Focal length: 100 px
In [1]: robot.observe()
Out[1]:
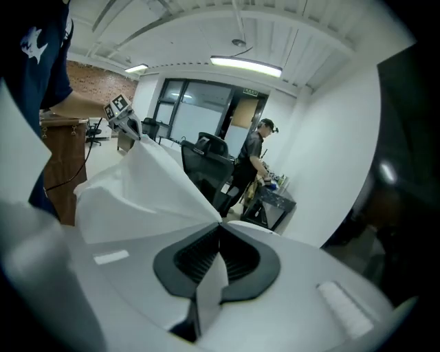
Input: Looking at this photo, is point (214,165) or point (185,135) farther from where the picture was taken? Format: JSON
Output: {"value": "point (185,135)"}
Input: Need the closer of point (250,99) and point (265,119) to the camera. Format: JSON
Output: {"value": "point (265,119)"}
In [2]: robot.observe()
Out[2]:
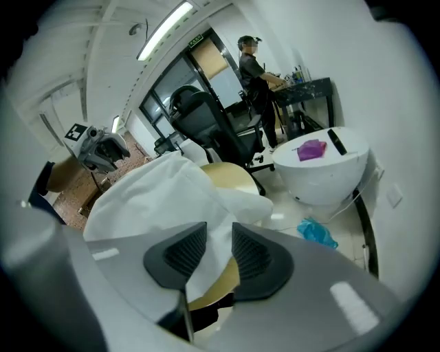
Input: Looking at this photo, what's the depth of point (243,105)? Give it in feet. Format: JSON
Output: {"value_ft": 7.3}
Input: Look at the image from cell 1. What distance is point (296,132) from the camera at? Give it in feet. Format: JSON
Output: {"value_ft": 5.6}
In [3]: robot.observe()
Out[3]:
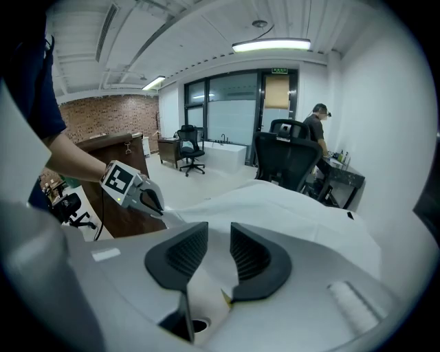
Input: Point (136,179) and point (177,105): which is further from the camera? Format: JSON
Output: {"value": "point (177,105)"}
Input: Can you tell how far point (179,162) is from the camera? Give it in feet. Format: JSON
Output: {"value_ft": 9.5}
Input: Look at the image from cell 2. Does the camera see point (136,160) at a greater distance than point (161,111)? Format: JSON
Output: {"value": true}
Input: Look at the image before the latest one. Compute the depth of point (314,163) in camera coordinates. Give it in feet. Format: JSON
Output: {"value_ft": 1.5}
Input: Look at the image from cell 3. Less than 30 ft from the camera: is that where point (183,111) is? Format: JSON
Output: {"value": true}
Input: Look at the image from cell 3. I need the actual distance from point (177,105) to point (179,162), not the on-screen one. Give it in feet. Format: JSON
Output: {"value_ft": 6.9}
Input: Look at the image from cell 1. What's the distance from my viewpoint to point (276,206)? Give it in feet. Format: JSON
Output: {"value_ft": 3.6}
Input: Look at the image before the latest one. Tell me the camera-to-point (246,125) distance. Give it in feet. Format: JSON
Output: {"value_ft": 8.5}
